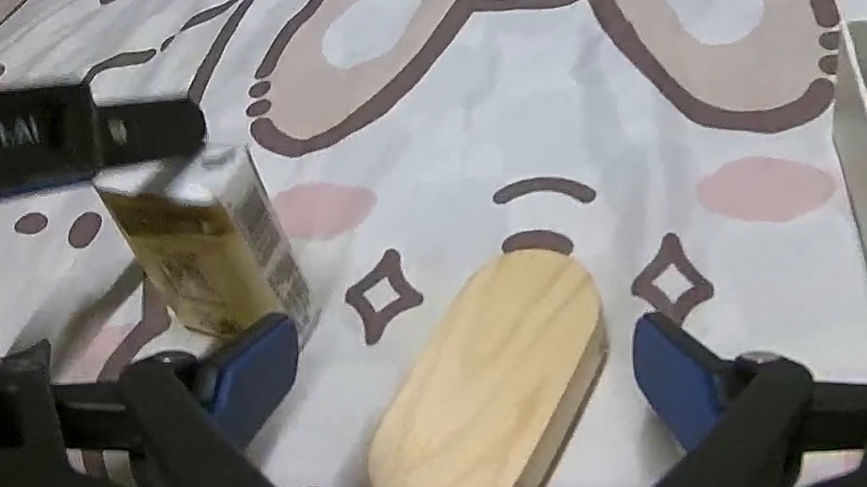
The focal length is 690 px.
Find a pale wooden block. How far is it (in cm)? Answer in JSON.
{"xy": [493, 382], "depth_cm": 18.3}
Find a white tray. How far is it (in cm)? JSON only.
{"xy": [864, 178], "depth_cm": 18.7}
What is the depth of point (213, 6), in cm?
40.4
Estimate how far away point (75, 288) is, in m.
0.264
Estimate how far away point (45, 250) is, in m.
0.286
